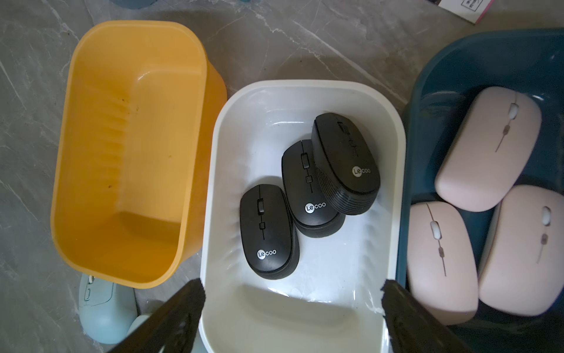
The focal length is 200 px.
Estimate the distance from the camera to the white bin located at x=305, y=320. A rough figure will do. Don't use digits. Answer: Nine inches.
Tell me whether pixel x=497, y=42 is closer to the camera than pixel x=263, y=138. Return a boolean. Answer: True
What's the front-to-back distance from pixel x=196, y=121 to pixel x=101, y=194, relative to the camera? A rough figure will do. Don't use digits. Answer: Three inches.
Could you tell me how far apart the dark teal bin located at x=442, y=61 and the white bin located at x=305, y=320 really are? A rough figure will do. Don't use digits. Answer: Ten inches.
